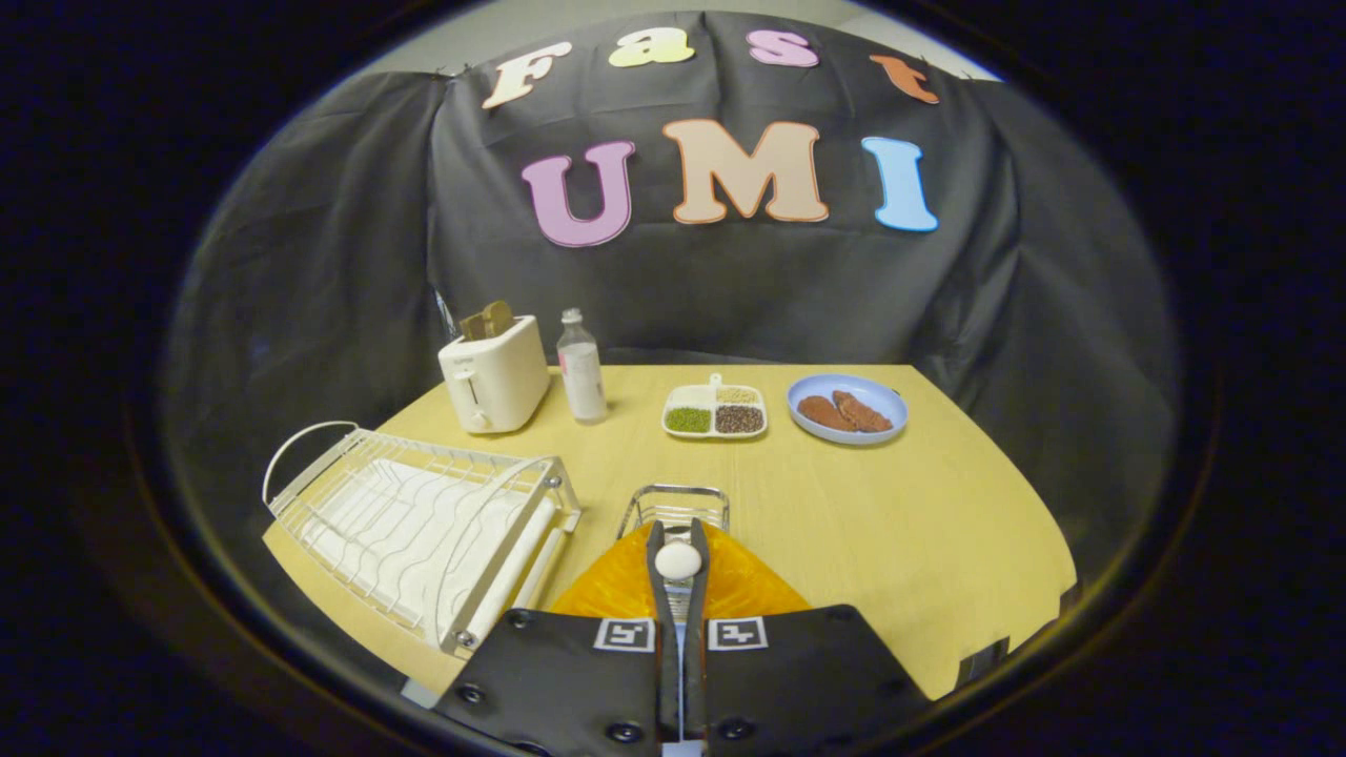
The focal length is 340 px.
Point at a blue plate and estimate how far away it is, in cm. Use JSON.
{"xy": [871, 392], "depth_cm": 52.3}
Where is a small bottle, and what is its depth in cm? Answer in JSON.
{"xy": [576, 348], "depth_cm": 48.8}
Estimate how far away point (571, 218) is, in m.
0.700
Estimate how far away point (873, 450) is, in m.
0.417
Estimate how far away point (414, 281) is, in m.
0.735
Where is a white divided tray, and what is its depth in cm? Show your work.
Location: (698, 395)
Edges: (665, 405), (765, 405)
Size in pixels = 765 - 665 = 100 px
Physical size ≈ 15.7 cm
Distance from the camera = focal length × physical size / size in pixels = 340 × 15.7 / 100 = 53.4 cm
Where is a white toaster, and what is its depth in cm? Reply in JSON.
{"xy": [497, 380], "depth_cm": 47.3}
